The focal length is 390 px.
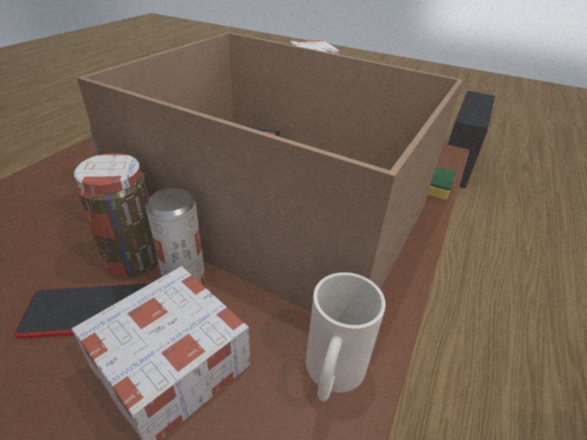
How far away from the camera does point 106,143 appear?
51.5 centimetres

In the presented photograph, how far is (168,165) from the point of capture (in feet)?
1.55

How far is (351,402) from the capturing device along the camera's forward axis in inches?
15.69

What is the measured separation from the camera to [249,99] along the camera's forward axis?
72.8 centimetres

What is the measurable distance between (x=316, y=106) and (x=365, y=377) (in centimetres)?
43.9

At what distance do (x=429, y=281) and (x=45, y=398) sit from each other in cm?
46.7

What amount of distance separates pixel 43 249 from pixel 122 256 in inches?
6.07

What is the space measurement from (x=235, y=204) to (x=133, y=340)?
0.18 meters

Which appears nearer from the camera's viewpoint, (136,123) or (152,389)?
(152,389)

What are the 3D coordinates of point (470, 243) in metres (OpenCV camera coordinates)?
(0.903, 0.118, 1.994)

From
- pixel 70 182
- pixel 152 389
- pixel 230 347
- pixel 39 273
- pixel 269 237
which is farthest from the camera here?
pixel 70 182

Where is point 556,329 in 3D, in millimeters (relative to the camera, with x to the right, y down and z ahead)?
(1069, 446, 1590)

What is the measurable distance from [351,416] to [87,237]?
17.33 inches

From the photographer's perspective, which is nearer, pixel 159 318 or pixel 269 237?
pixel 159 318

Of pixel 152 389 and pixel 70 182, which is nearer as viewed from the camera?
pixel 152 389

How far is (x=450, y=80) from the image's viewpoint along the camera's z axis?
1.773 feet

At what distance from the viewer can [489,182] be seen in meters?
2.47

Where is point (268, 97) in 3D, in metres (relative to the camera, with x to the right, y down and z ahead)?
(-0.044, -0.220, 0.705)

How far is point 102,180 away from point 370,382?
364mm

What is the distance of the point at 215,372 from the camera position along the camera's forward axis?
37.8cm

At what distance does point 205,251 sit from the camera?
0.53 m

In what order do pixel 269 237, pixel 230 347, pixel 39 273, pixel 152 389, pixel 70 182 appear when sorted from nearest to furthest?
pixel 152 389 → pixel 230 347 → pixel 269 237 → pixel 39 273 → pixel 70 182

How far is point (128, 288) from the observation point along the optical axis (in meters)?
0.49
